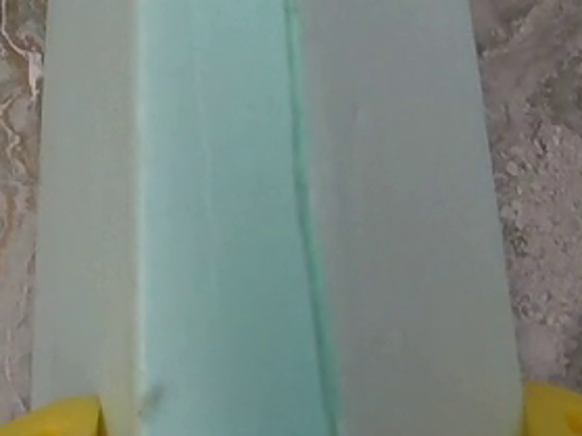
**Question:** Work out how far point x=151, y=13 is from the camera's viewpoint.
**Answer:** About 8.1 cm.

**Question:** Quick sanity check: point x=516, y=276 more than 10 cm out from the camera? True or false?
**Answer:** True.

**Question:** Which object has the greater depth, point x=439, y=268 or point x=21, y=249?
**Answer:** Point x=21, y=249 is farther.

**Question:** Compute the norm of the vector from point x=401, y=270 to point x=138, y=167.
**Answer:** About 2.7 cm, straight-line.

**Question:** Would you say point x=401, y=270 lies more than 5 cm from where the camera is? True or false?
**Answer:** True.

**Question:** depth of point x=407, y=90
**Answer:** It's roughly 8.5 cm from the lens.

